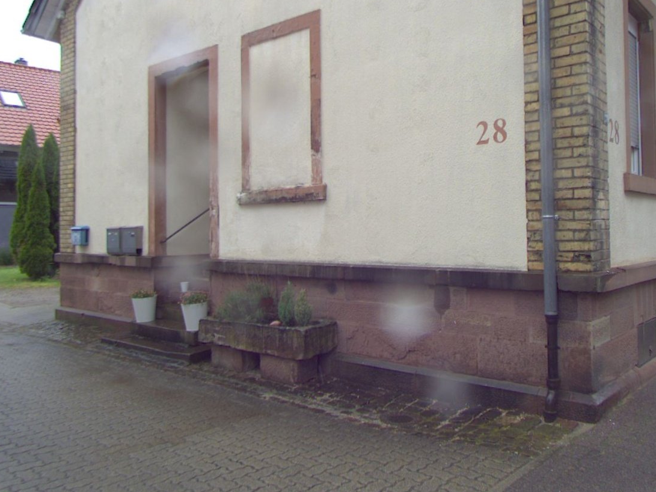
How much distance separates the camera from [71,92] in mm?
10325

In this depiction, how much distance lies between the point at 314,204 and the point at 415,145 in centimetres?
143

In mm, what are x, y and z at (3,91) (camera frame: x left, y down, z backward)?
(15990, -7326, -29164)

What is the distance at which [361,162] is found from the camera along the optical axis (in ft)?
20.4

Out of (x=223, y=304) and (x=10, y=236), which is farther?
(x=10, y=236)

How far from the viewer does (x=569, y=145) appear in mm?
4742

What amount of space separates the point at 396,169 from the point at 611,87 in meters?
2.05

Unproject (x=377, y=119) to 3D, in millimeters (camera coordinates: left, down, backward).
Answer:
(-510, -1251, -6061)

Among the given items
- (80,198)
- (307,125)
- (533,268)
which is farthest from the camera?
(80,198)

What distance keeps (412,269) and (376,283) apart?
0.52 meters

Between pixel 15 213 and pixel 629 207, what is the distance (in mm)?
16805

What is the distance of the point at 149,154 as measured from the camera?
8.81m

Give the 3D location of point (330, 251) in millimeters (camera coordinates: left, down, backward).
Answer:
(-29, 59, -6519)

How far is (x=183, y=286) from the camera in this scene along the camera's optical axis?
354 inches

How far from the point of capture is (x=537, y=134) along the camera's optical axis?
4.91 m

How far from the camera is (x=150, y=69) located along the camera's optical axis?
28.8ft

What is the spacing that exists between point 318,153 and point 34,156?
14056 mm

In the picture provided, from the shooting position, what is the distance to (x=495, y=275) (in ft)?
16.9

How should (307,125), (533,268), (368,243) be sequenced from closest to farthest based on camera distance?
(533,268), (368,243), (307,125)

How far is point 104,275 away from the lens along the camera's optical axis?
31.9ft

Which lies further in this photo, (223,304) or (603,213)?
(223,304)

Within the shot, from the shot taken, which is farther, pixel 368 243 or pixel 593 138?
pixel 368 243

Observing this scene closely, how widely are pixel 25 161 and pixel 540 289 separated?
1661 centimetres
